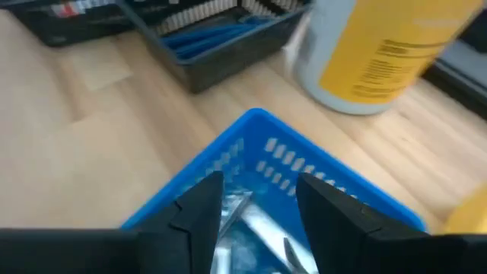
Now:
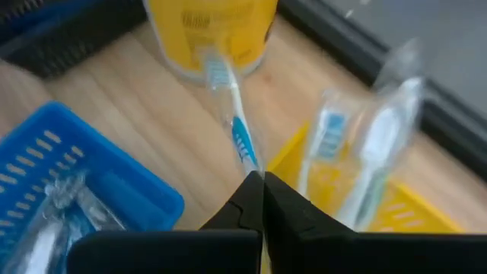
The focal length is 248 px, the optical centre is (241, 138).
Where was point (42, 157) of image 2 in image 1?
[226, 164]
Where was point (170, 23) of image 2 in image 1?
[360, 50]
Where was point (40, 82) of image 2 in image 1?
[186, 95]
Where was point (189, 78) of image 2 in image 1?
[331, 106]
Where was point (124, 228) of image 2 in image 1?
hidden
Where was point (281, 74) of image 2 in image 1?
[414, 113]
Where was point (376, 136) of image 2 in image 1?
out of view
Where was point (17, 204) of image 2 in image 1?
hidden
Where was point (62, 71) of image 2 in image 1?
[209, 87]
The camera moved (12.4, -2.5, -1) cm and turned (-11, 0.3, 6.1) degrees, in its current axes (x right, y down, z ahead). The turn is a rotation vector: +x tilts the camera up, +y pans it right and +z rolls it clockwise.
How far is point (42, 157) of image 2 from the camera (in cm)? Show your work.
In image 1: (226, 164)
Lens distortion: small
Corrected for the turn = (226, 164) rotated by (11, -0.3, -6.1) degrees = (225, 118)
Shift in x = 225 - 42 = 183 px
Pixels from centre = 225 - 241 = -16 px
Depth = (focal length × move right - pixels from centre × move ahead) / shift = (248 × 12.4 - (-16) × (-1)) / 183 = (3075.2 - 16) / 183 = 3059.2 / 183 = 16.7 cm
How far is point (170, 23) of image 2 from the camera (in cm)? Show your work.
In image 1: (360, 50)
Lens distortion: small
Corrected for the turn = (360, 50) rotated by (11, -0.3, -6.1) degrees = (356, -22)
Shift in x = 356 - 170 = 186 px
Pixels from centre = 356 - 241 = 115 px
Depth = (focal length × move right - pixels from centre × move ahead) / shift = (248 × 12.4 - 115 × (-1)) / 186 = (3075.2 - (-115)) / 186 = 3190.2 / 186 = 17.2 cm
